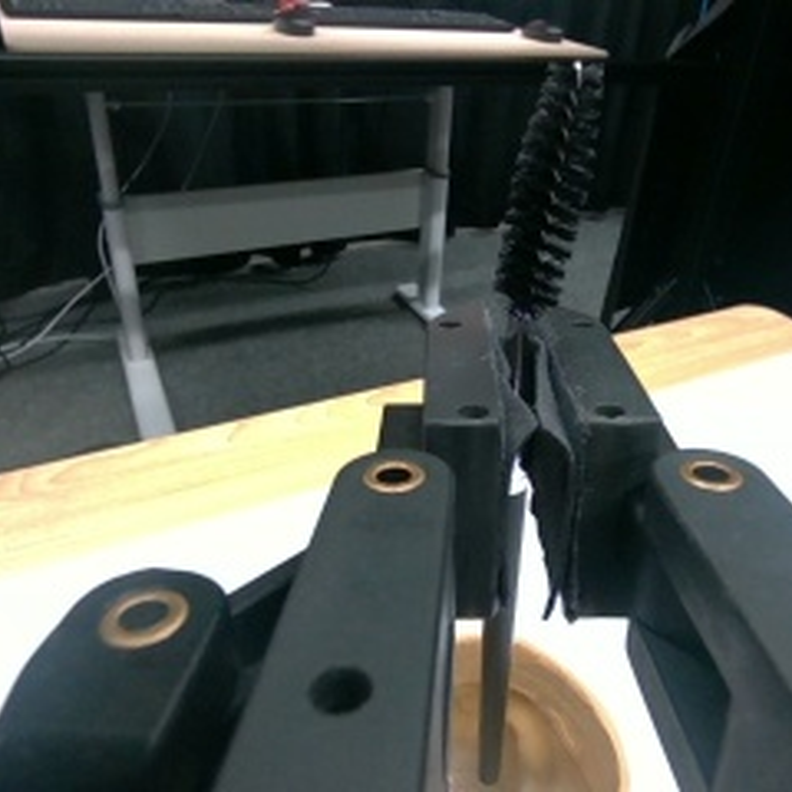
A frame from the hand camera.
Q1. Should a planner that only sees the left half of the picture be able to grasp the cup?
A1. no

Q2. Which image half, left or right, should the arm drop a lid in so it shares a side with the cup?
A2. right

